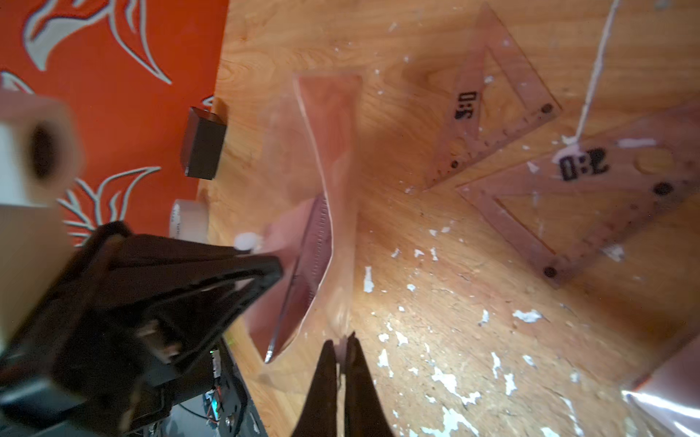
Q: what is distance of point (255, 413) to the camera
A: Around 31.2 cm.
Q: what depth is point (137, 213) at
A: 51.6 cm, roughly.
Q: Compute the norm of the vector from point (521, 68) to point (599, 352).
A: Roughly 13.2 cm in a straight line.
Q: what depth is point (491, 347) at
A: About 13.4 cm.
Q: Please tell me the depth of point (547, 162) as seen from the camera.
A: The camera is 12.2 cm from point (547, 162).
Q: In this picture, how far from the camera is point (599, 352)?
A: Roughly 10.6 cm from the viewpoint.
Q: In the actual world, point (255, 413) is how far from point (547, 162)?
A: Somewhere around 38.7 cm.
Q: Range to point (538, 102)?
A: About 12.6 cm from the camera.
